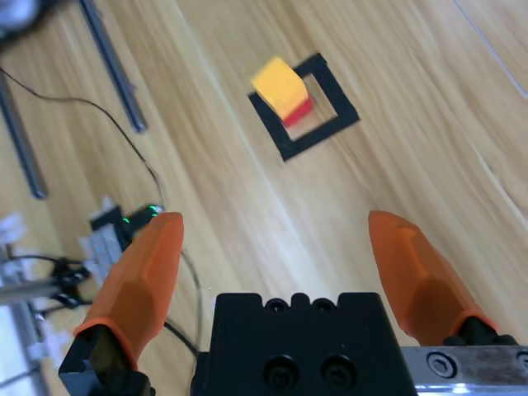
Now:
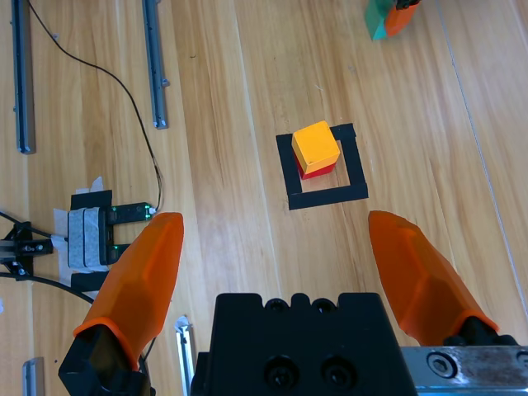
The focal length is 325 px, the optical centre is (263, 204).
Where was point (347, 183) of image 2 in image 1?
[334, 114]
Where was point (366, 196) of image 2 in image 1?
[358, 119]
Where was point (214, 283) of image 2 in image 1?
[238, 260]
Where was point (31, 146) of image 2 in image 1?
[43, 190]
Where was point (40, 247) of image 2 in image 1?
[78, 274]
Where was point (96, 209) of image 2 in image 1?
[111, 225]
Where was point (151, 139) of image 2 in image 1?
[137, 144]
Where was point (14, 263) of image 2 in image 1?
[61, 295]
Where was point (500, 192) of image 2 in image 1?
[510, 58]
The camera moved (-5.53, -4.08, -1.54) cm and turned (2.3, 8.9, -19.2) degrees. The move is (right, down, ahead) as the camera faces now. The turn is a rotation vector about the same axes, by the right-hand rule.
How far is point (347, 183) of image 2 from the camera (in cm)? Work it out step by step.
In image 1: (334, 114)
Lens distortion: small
With the camera's turn undone = (334, 114) rotated by (-2.3, -8.9, 19.2) degrees = (305, 149)
Disparity in x = 305 − 347 = -42 px
Pixels from centre = 305 − 263 = 42 px
Depth = (focal length × move right − pixels from centre × move ahead) ÷ disparity = (325 × (-5.53) − 42 × (-1.54)) ÷ (-42) = (-1797.25 − (-64.68)) ÷ (-42) = -1732.57 ÷ (-42) = 41.3 cm
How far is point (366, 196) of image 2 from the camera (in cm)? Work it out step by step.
In image 1: (358, 119)
Lens distortion: small
With the camera's turn undone = (358, 119) rotated by (-2.3, -8.9, 19.2) degrees = (325, 162)
Disparity in x = 325 − 366 = -41 px
Pixels from centre = 325 − 263 = 62 px
Depth = (focal length × move right − pixels from centre × move ahead) ÷ disparity = (325 × (-5.53) − 62 × (-1.54)) ÷ (-41) = (-1797.25 − (-95.48)) ÷ (-41) = -1701.77 ÷ (-41) = 41.5 cm
